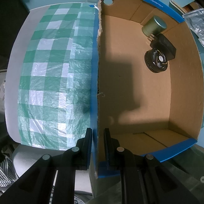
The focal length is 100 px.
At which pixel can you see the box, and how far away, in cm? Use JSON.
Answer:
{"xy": [129, 88], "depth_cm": 19.4}

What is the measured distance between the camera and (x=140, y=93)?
0.654ft

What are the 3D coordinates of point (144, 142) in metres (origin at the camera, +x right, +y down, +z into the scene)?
(0.081, 0.075, 0.159)

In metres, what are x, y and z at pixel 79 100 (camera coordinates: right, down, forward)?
(-0.043, -0.002, 0.177)

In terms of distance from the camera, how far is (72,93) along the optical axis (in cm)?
17.4

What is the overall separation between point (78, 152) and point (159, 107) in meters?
0.218

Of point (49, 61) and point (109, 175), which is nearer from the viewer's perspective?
point (109, 175)

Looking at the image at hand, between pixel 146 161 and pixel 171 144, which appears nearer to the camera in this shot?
pixel 146 161

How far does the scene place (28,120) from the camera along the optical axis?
0.159 meters

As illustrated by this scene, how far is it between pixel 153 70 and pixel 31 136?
0.314m

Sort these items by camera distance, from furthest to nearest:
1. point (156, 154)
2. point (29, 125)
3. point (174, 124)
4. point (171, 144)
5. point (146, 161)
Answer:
point (174, 124), point (29, 125), point (171, 144), point (156, 154), point (146, 161)

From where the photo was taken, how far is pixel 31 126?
0.160 metres

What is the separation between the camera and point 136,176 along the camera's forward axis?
0.154 ft

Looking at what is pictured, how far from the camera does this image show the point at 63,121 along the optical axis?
0.570 feet

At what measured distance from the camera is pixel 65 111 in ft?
0.569

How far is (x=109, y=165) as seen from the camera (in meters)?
0.064

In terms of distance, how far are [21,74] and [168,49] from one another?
34.2cm

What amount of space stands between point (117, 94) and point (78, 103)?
0.078 metres
